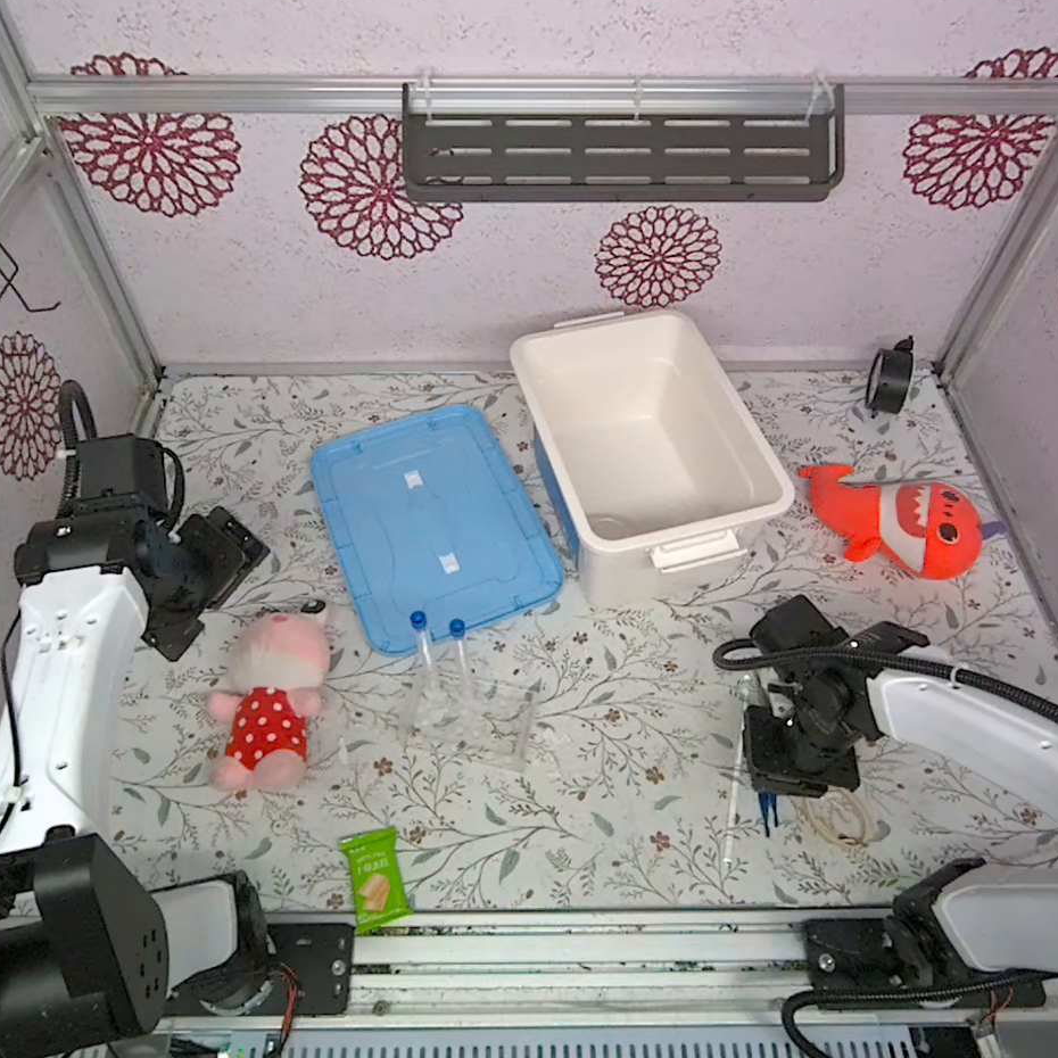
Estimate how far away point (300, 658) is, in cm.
87.3
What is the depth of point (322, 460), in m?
1.129
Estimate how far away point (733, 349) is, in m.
1.283
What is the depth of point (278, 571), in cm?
102.4
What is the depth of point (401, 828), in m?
0.837
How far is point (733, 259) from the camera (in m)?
1.157
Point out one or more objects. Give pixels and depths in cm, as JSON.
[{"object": "green snack packet", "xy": [380, 895], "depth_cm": 78.6}, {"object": "pink frog plush toy", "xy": [272, 700], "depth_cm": 85.7}, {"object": "blue plastic bin lid", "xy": [430, 531], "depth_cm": 103.5}]
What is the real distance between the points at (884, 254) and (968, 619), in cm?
49.1
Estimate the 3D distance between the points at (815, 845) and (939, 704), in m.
0.334
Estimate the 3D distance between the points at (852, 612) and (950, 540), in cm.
13.5
